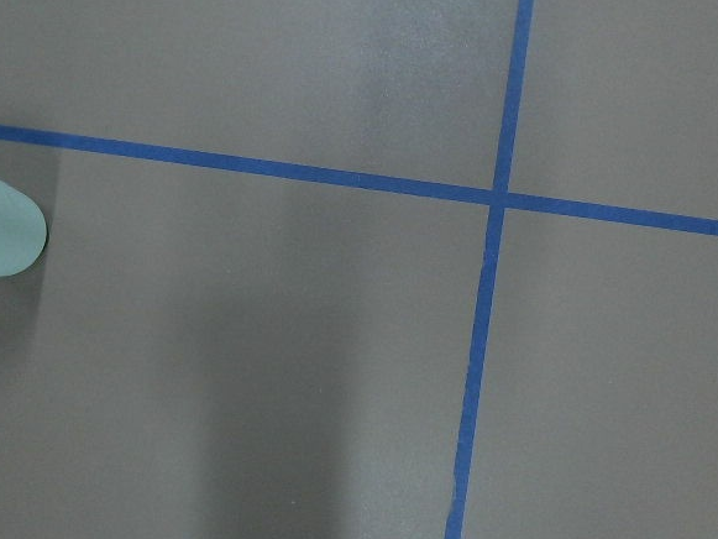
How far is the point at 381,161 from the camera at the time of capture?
14.99 inches

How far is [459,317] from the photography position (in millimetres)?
373

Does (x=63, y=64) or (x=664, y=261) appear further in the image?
(x=63, y=64)

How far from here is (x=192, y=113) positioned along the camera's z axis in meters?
0.388

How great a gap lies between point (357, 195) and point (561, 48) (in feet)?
0.549

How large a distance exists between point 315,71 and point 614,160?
20.7 centimetres

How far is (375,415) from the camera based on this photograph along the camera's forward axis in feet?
1.220

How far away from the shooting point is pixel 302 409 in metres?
0.374

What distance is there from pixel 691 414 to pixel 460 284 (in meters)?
0.169

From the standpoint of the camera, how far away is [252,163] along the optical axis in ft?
1.261

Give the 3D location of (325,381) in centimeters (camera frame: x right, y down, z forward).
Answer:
(-2.2, 7.4, 37.4)

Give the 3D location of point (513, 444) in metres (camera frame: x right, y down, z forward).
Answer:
(0.100, 0.113, 0.367)

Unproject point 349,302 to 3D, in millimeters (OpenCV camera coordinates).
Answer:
(-7, 22, 377)

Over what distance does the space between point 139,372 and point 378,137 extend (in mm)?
224

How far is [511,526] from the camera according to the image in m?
0.364

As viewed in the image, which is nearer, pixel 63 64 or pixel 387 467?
pixel 387 467

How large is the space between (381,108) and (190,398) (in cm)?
23.1

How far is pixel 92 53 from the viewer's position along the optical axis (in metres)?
0.393

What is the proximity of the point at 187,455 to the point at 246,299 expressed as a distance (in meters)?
0.109

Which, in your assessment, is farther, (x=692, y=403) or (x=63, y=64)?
(x=63, y=64)

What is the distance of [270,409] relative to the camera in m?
0.375
